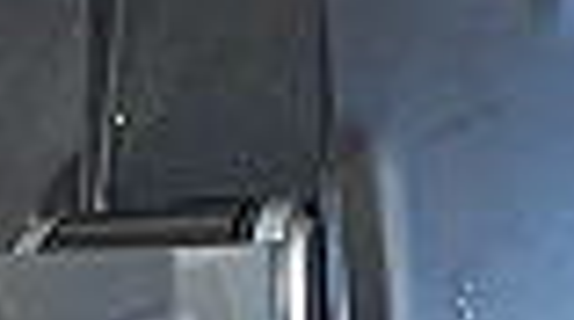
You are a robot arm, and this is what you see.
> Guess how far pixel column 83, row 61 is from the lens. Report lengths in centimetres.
Its depth is about 49.4 cm.
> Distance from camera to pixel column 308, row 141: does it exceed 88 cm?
no
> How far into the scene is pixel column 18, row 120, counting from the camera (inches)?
It's 19.5 in away.
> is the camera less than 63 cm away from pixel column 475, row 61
yes
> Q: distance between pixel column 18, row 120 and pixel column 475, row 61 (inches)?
Estimated: 13.5 in.
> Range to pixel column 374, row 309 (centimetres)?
I'd say 38.4 cm.
